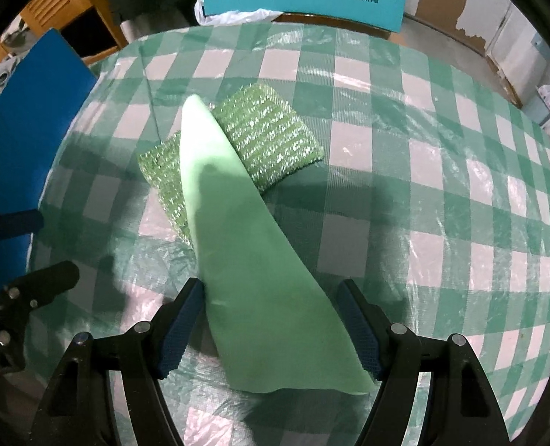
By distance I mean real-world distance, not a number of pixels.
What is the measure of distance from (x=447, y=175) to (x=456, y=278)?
0.247 ft

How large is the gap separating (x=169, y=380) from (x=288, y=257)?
110 millimetres

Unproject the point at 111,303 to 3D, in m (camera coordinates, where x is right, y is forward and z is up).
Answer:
(-0.111, 0.119, -0.055)

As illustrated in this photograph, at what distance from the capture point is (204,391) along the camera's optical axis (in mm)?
104

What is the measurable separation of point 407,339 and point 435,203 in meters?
0.107

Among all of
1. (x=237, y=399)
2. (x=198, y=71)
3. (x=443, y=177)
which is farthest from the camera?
(x=198, y=71)

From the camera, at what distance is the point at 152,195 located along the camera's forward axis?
13.7cm

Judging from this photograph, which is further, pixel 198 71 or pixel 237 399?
pixel 198 71

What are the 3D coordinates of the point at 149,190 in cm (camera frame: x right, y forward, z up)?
(-8.6, 13.8, 2.3)

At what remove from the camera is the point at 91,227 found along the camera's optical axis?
129mm

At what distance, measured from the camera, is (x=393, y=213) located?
13.1 centimetres

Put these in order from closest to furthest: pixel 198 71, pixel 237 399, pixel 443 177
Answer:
pixel 237 399 → pixel 443 177 → pixel 198 71

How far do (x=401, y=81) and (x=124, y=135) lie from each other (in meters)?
0.235

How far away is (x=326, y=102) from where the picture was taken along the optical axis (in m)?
0.146

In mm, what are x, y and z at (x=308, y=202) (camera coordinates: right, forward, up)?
(20, 135, 12)

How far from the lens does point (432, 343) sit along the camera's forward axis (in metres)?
0.064

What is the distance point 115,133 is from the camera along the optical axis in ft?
0.476

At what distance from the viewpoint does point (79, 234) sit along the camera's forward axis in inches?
4.98

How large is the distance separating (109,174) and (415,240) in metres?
0.223

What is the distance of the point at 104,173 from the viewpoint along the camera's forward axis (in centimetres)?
13.8

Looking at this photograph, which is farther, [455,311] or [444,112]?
[444,112]

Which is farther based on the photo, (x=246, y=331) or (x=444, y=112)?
(x=444, y=112)
